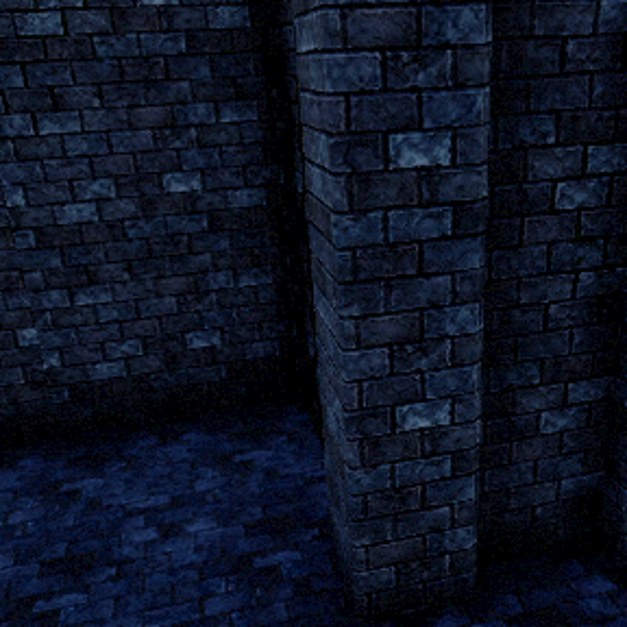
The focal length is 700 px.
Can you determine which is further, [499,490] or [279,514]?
[279,514]

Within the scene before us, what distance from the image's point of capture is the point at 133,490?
6030 mm

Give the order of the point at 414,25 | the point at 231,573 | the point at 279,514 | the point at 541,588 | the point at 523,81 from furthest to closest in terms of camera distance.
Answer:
the point at 279,514
the point at 231,573
the point at 541,588
the point at 523,81
the point at 414,25

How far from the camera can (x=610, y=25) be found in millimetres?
3753

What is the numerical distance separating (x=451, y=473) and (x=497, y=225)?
1502mm

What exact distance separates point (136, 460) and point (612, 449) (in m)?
4.16

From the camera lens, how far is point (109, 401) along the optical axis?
7.06 m

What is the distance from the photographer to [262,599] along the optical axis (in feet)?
15.3

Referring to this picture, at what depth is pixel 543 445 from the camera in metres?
4.57

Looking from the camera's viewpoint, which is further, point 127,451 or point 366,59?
point 127,451

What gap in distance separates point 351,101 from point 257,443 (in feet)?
13.3

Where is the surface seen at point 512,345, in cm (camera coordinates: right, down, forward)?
(125, 21, 427)

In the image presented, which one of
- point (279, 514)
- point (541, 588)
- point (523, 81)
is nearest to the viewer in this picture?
point (523, 81)

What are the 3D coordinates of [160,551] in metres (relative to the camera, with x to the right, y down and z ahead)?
(-1.14, 1.81, 5.23)

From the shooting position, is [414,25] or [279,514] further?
[279,514]

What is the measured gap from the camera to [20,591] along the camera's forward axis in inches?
195

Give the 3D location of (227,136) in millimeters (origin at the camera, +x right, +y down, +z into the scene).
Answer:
(-758, -1593, 6474)

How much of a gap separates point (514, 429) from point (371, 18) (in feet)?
8.78

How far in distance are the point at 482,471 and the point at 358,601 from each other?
3.82 ft

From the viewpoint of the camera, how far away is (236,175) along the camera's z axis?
6.60 meters

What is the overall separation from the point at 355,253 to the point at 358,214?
20cm

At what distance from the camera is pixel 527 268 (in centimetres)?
413

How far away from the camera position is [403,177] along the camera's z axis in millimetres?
3499
